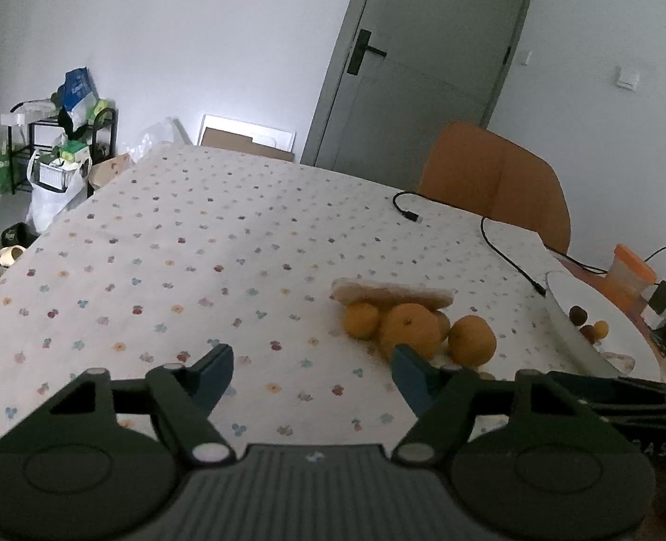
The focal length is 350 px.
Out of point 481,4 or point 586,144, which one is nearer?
point 586,144

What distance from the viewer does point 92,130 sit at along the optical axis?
1258 millimetres

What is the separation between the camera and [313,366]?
0.202 meters

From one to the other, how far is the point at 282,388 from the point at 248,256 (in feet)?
0.410

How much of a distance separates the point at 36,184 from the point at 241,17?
1.200 m

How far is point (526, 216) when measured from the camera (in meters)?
0.799

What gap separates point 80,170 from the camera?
117.0 centimetres

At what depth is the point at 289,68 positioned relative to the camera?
4.663ft

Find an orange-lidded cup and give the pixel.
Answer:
[631, 278]

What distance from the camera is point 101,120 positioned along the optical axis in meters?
1.281

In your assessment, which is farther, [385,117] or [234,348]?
[385,117]

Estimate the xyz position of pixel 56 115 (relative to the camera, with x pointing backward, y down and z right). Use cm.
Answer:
(-119.4, -77.2, -135.6)

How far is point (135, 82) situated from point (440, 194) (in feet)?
5.043

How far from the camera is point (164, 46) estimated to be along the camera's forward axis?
1.261 meters

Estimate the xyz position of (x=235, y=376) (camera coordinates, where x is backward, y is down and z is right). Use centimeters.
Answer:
(-17.7, 5.7, -5.2)

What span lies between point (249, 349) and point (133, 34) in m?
1.785

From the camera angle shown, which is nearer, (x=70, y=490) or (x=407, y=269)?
(x=70, y=490)

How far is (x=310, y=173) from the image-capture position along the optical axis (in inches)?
19.39
